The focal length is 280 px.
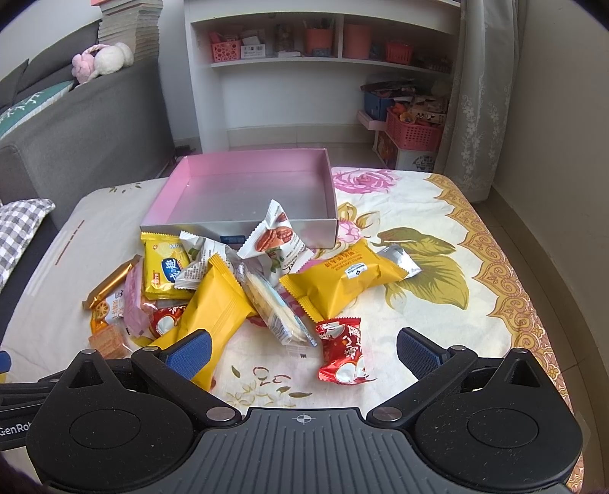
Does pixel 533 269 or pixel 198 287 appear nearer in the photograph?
pixel 198 287

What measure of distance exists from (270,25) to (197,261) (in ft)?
3.606

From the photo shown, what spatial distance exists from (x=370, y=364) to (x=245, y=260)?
0.158 m

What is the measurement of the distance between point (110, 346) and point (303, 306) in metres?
0.210

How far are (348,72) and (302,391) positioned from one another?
1275mm

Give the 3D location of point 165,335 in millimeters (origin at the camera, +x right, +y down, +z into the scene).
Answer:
(-123, 64, 223)

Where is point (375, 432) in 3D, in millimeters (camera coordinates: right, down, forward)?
(15, 35, 50)

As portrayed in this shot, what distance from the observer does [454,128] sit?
744mm

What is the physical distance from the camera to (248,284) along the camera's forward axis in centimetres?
27.1

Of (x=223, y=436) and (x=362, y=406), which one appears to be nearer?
(x=223, y=436)

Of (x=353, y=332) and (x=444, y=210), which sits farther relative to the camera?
(x=444, y=210)

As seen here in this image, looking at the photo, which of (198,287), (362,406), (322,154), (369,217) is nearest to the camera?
(362,406)

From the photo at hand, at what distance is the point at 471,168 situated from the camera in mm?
795

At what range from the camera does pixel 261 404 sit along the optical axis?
0.223m

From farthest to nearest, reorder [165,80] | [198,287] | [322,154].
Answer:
1. [165,80]
2. [322,154]
3. [198,287]

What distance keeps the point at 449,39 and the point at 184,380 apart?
52.84 inches

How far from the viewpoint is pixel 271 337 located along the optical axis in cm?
27.1

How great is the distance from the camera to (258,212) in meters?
0.403

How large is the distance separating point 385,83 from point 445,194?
2.723 ft

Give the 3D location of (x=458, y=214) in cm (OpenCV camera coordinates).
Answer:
(25.2, -8.0, 41.4)

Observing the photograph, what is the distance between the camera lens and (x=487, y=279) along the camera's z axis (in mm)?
327

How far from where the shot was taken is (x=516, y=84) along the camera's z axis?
600mm

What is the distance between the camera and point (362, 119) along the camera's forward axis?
1139mm
